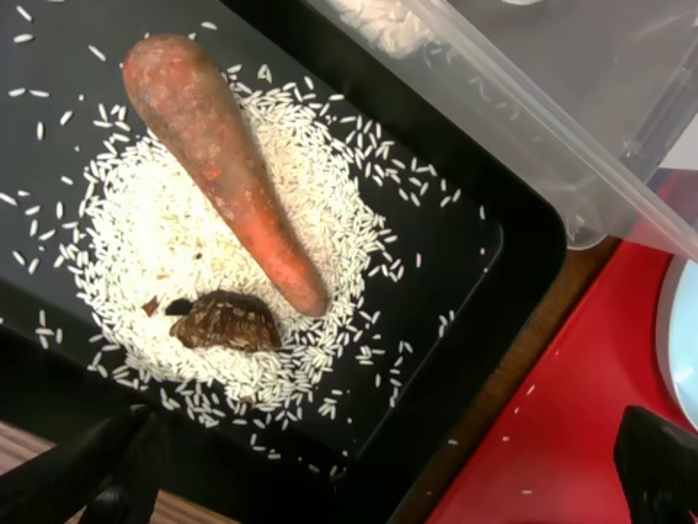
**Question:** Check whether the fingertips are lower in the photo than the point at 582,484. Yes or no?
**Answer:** No

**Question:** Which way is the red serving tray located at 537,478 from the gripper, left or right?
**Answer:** Right

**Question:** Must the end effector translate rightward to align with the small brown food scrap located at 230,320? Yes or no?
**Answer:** No

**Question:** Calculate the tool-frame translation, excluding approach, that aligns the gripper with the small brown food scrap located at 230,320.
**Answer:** 67 mm to the left; 36 mm down

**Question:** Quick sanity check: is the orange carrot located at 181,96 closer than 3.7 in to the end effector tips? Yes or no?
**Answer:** No

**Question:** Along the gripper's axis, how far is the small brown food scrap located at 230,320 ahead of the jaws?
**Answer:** 96 mm

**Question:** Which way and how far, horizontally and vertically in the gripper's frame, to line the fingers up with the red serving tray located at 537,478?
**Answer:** 86 mm to the right; 162 mm down

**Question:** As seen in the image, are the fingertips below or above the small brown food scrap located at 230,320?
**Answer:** Below

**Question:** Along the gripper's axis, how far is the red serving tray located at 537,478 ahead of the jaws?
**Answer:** 122 mm

